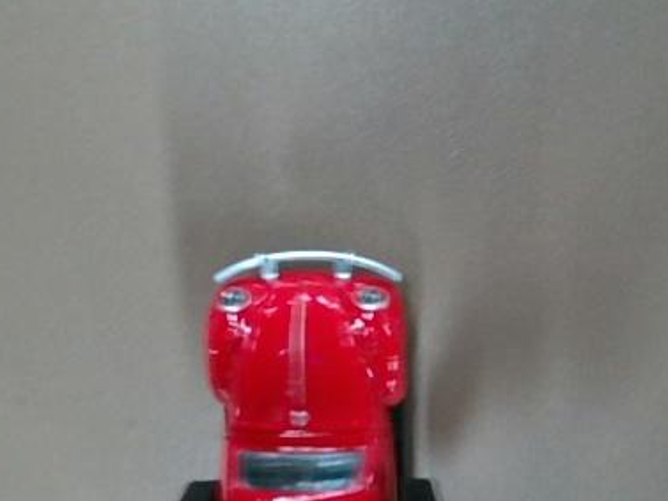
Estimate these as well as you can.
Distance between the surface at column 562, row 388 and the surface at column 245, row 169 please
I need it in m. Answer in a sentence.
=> My estimate is 0.090 m.
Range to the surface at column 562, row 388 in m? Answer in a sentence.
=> It's about 0.158 m away.
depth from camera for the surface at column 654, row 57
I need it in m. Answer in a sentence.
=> I'd estimate 0.146 m.
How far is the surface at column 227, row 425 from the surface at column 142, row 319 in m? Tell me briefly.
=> approx 0.041 m
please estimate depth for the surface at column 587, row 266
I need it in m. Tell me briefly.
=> 0.154 m.
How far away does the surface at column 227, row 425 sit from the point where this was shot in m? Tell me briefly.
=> Looks like 0.143 m.
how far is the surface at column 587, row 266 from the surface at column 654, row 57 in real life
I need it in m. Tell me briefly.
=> Roughly 0.048 m in a straight line.
